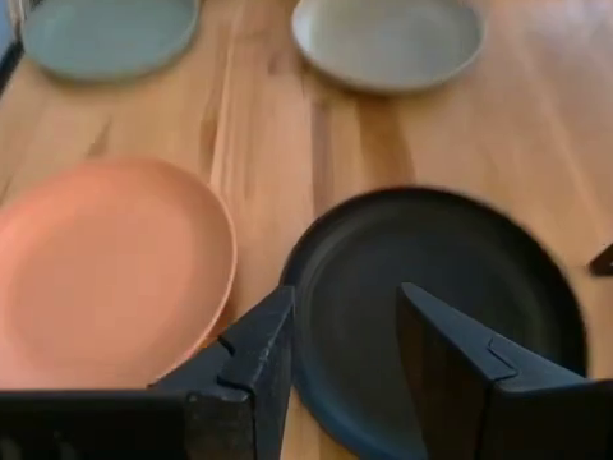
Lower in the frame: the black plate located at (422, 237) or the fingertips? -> The fingertips
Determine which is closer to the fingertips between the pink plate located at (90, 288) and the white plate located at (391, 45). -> The pink plate
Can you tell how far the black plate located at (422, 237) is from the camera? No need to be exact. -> 31 centimetres
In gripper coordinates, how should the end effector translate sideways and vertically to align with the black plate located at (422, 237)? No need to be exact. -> 8 centimetres to the right, 6 centimetres down
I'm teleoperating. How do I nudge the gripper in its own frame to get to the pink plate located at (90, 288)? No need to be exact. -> 17 centimetres to the left, 9 centimetres down, 18 centimetres forward
